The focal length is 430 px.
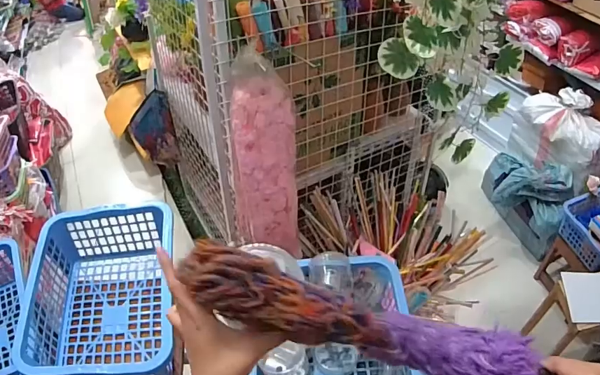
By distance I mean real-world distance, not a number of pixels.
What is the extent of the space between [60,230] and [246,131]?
1.606ft

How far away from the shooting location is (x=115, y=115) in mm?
2341

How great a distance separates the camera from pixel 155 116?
175.1 centimetres

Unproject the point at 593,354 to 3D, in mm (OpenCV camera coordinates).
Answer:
(1142, 642, 1279)

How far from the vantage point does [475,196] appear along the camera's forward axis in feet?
7.022

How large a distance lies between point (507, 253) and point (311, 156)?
1145 mm

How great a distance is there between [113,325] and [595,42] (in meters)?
2.584

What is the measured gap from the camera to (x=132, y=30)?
6.904 ft

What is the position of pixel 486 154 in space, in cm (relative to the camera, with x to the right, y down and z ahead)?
(107.4, -18.6, 229.5)

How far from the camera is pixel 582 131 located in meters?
1.697

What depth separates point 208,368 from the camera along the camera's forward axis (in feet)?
1.195

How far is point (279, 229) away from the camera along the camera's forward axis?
3.581ft

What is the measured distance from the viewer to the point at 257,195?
3.364 feet

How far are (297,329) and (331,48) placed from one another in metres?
0.859

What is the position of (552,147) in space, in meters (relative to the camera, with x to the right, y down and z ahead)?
(1.247, -0.192, 1.840)

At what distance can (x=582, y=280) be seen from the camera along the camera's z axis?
1.222 metres

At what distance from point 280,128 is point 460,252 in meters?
0.616
